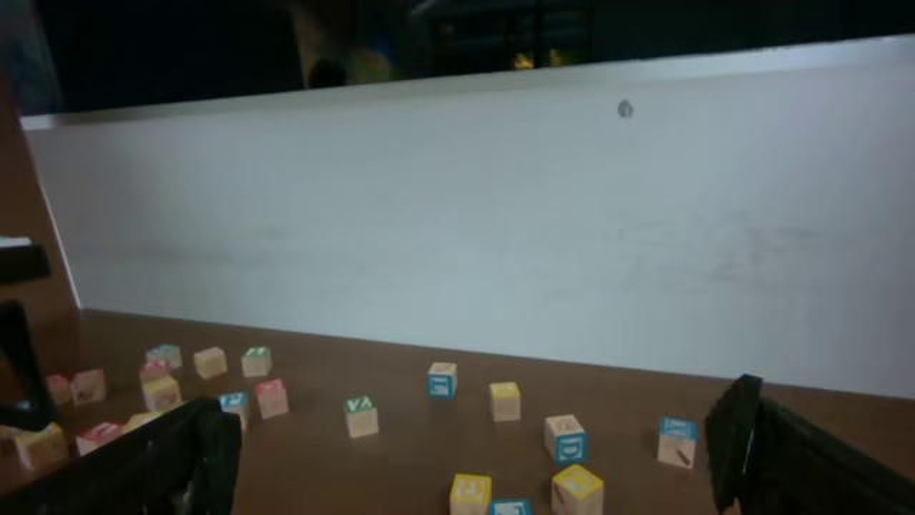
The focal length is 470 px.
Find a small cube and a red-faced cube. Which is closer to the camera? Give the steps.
Small cube: at (678, 438), depth ≈ 43.1 cm
Red-faced cube: at (272, 391), depth ≈ 53.8 cm
Compare the depths: 43.1 < 53.8
Closer to the camera: small cube
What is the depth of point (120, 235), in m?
0.869
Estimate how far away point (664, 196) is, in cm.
55.6
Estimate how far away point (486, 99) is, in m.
0.595
